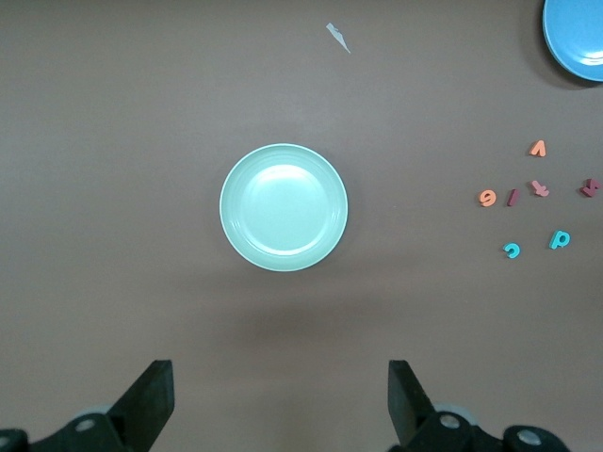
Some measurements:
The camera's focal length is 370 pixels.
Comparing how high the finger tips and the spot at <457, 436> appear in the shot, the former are higher.
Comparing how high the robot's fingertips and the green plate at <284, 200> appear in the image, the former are lower.
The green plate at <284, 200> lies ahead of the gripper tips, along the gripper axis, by 42.3 centimeters.
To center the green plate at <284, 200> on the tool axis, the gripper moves 2.3 centimeters left and 7.3 centimeters up.
